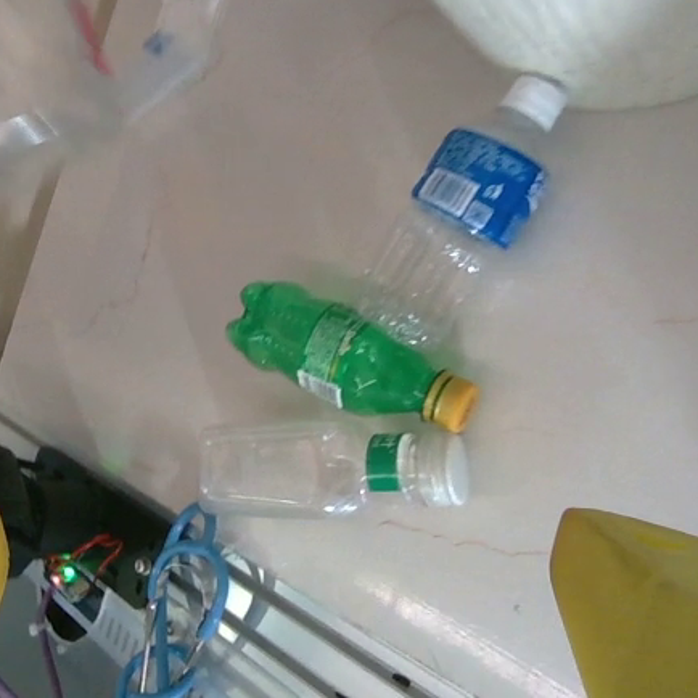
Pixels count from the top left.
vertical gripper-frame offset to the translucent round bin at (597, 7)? 68 millimeters up
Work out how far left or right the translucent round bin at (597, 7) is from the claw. 134 millimeters right
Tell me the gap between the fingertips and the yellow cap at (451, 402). approximately 264 millimeters
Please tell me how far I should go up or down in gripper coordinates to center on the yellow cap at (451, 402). 124 millimeters down
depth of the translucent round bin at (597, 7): approximately 262 millimeters
